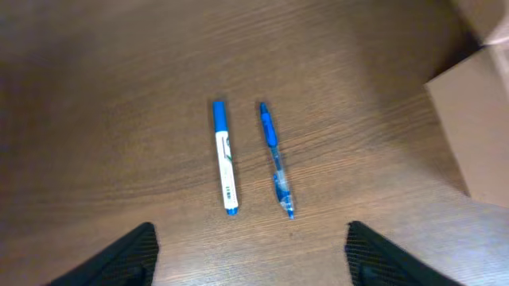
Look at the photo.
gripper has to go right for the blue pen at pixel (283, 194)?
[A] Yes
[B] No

A

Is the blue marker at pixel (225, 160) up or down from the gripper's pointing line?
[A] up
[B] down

B

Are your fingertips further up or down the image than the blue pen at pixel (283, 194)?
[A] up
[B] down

B

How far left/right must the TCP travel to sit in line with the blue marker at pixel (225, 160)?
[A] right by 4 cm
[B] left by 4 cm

B

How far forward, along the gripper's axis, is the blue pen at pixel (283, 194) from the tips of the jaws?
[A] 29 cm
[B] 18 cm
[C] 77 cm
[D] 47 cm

B

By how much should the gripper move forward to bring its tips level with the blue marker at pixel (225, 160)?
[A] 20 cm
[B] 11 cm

A

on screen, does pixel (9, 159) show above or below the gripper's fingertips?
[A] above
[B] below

A

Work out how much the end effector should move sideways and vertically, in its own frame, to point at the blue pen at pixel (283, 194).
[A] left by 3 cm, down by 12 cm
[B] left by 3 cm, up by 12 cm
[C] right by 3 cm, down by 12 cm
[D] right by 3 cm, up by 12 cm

C

